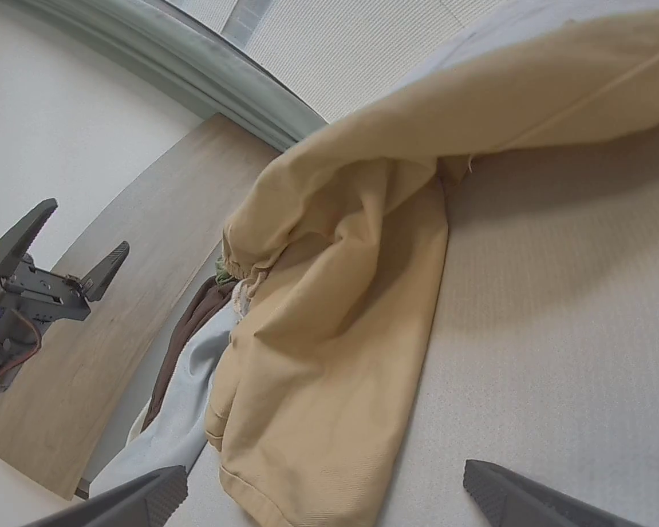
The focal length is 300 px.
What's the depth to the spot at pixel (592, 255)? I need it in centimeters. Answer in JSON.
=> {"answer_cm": 8.5}
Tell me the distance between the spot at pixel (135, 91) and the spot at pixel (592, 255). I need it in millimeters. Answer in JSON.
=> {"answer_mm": 1653}
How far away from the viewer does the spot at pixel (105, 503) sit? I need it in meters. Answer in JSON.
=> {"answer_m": 0.045}
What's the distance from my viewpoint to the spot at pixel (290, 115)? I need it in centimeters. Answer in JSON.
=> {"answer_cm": 119.0}
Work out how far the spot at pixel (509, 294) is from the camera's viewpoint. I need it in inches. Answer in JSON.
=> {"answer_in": 4.2}
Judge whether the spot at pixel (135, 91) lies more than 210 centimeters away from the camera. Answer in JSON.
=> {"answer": false}
